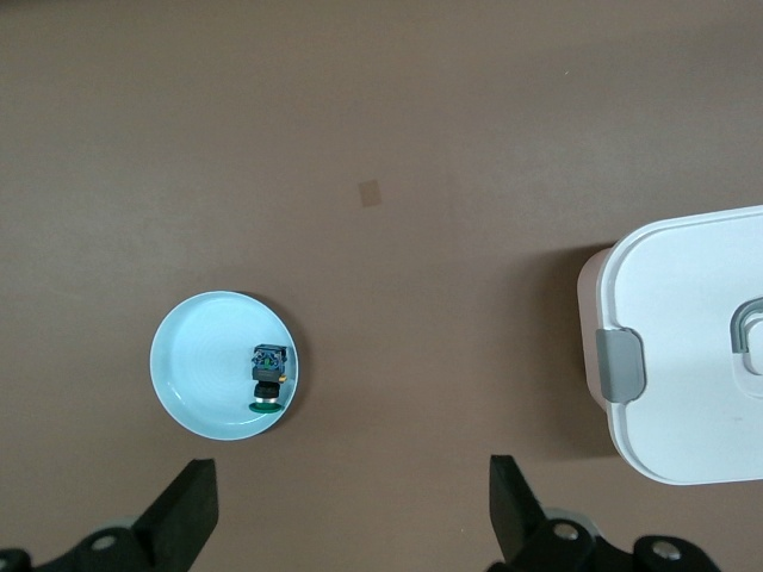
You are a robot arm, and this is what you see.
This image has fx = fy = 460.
[request] For this image, determine the depth of the green cap at pixel (266,408). Answer in inches.
[reply] Depth: 21.5 inches.
[request] If the gripper were to line up with the white lidded box at pixel (686,346), would it shift left or right?
[reply] My answer: right.
[request] how far sideways is the green cap at pixel (266,408) from the tool tip
Answer in inches.
[reply] Looks like 5.2 inches to the left.
[request] Still short of the white lidded box at pixel (686,346) after the jaws advance 20 inches straight ahead?
[reply] nope
